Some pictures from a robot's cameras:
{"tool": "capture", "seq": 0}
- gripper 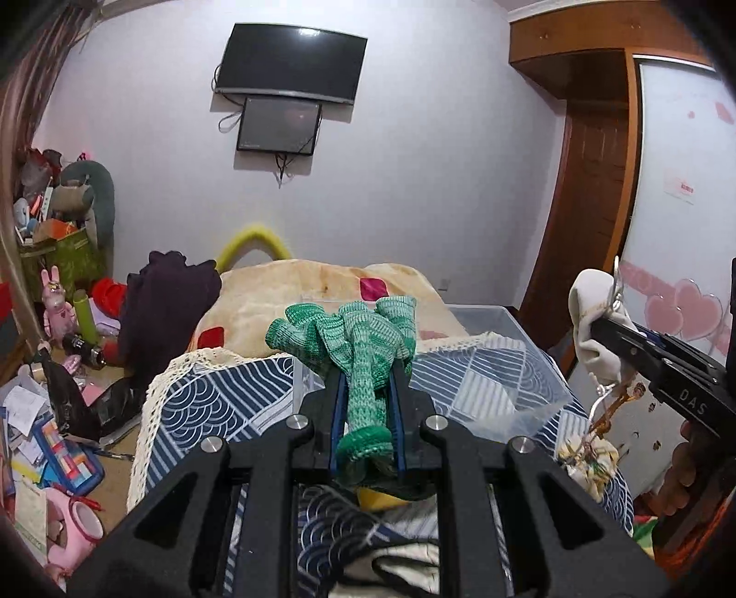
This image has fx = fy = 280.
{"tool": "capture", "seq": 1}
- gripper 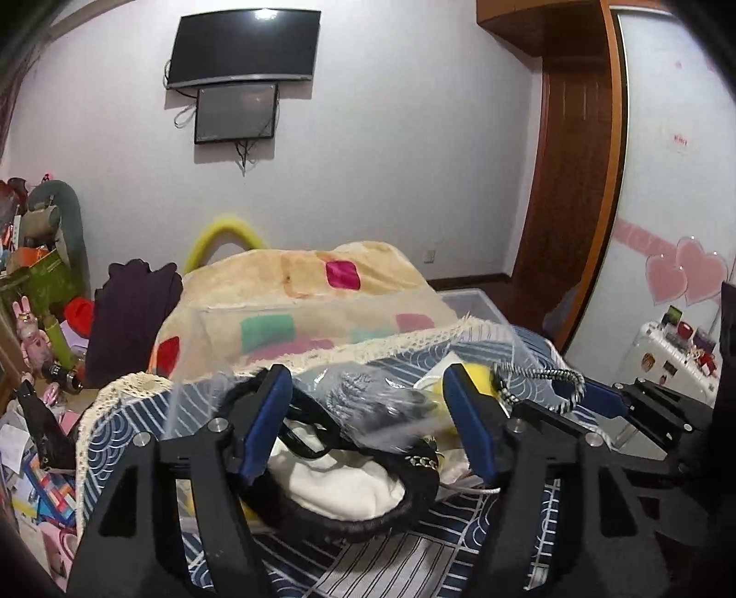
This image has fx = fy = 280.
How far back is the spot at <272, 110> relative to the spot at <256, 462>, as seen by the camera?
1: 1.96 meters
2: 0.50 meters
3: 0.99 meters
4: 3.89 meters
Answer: 3: 0.99 meters
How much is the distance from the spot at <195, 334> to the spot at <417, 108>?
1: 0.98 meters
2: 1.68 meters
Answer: 2: 1.68 meters
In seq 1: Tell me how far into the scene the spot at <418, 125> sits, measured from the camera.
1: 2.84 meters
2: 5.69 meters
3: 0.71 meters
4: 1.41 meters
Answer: 4: 1.41 meters
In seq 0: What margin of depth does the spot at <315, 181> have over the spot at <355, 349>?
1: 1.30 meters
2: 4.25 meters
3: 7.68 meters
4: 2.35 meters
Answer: 1: 1.30 meters
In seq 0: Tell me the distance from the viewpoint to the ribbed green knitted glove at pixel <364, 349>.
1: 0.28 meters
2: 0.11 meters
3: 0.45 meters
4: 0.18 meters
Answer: 2: 0.11 meters
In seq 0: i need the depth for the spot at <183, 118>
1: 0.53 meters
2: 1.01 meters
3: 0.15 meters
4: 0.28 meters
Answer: 2: 1.01 meters
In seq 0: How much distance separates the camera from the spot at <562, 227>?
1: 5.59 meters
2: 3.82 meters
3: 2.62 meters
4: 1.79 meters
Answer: 4: 1.79 meters
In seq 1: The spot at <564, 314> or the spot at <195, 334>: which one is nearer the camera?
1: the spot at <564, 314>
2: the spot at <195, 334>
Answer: 2: the spot at <195, 334>
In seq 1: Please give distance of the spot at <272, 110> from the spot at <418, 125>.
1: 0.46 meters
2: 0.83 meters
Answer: 2: 0.83 meters
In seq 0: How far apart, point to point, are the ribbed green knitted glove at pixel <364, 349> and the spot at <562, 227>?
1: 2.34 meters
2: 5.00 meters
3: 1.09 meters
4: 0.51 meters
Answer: 1: 2.34 meters
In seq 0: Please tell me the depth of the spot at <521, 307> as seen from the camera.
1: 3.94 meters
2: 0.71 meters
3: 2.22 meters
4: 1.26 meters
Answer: 3: 2.22 meters
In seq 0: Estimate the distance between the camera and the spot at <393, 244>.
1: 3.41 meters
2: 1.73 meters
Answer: 2: 1.73 meters
